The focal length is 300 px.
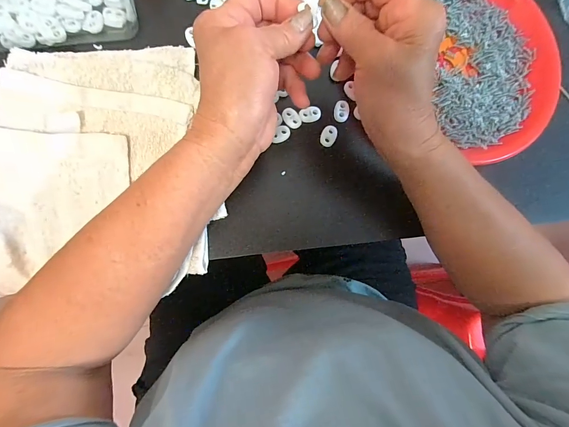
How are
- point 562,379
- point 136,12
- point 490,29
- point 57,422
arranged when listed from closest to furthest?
1. point 57,422
2. point 562,379
3. point 136,12
4. point 490,29

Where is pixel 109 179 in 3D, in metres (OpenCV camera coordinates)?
(-0.153, -0.030, 0.264)

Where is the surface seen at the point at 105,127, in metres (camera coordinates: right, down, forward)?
(-0.161, -0.078, 0.270)

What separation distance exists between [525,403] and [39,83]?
454 millimetres

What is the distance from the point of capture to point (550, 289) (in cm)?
25.8

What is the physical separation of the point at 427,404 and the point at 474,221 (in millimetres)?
141

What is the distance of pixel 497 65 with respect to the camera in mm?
335

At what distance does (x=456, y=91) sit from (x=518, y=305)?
22.1 cm

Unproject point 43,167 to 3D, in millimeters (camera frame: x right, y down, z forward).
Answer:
(-203, -39, 254)

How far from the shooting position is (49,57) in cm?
27.0

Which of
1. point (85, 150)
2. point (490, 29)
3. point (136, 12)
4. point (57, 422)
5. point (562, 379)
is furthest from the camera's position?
point (490, 29)

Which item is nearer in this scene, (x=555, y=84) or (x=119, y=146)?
(x=119, y=146)

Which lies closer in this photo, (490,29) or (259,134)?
(259,134)

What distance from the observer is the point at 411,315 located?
14.17 inches

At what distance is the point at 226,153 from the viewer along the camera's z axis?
19.9 cm

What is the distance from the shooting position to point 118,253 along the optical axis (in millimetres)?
205

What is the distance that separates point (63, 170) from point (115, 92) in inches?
3.28

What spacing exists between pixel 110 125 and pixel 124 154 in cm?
3.2

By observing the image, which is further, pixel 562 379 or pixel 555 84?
pixel 555 84

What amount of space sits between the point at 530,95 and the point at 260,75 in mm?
322

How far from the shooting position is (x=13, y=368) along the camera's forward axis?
199mm

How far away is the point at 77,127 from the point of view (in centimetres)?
26.8

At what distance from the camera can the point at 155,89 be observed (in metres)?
0.281
